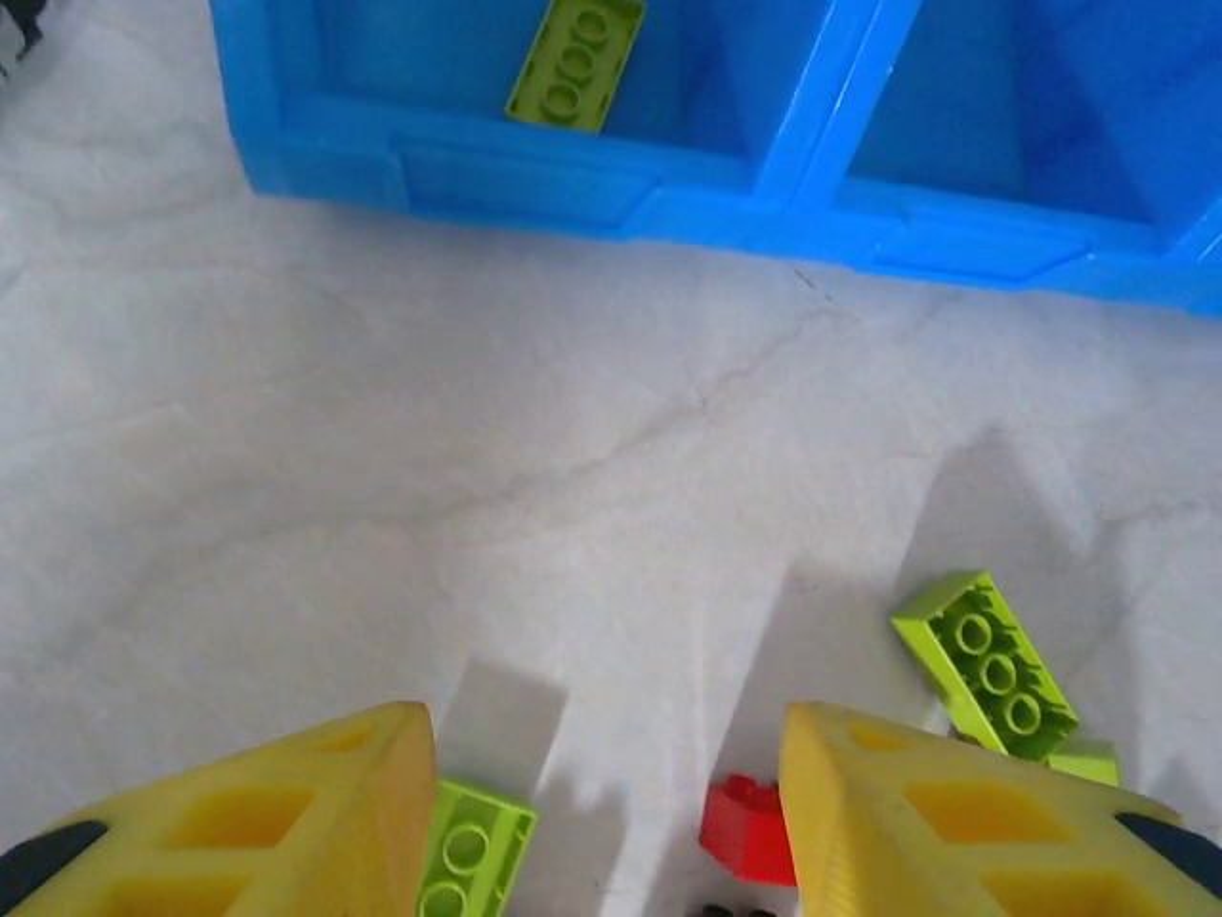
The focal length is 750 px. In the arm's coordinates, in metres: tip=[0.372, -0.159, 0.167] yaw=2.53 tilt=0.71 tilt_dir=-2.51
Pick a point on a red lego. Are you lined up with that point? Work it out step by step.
Red lego: at (745, 835)
Going straight down, the gripper lands at: (474, 673)
Error right in the image ≈ 0.075 m
Error up in the image ≈ -0.045 m
Image right, in the arm's axes = (cos(yaw), sin(yaw)) = (cos(2.53), sin(2.53)) = (-0.819, 0.574)
Image up, in the arm's axes = (-sin(yaw), cos(yaw)) = (-0.574, -0.819)
Move = error right · image right + error up · image up = 0.075 · (-0.819, 0.574) + (-0.045) · (-0.574, -0.819) = (-0.036, 0.080) m
Target = tip + move = (0.372, -0.159) + (-0.036, 0.080) = (0.336, -0.079) m
Distance to move = √((-0.036)² + 0.080²) = 0.088 m
Lined up (within 0.02 m)? 0.088 ≥ 0.02, so no
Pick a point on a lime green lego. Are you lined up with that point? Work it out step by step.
Lime green lego: at (583, 42)
Going straight down, the gripper lands at: (474, 673)
Error right in the image ≈ 0.029 m
Error up in the image ≈ 0.212 m
Image right, in the arm's axes = (cos(yaw), sin(yaw)) = (cos(2.53), sin(2.53)) = (-0.819, 0.574)
Image up, in the arm's axes = (-sin(yaw), cos(yaw)) = (-0.574, -0.819)
Move = error right · image right + error up · image up = 0.029 · (-0.819, 0.574) + 0.212 · (-0.574, -0.819) = (-0.145, -0.157) m
Target = tip + move = (0.372, -0.159) + (-0.145, -0.157) = (0.227, -0.316) m
Distance to move = √((-0.145)² + (-0.157)²) = 0.214 m
Lined up (within 0.02 m)? 0.214 ≥ 0.02, so no
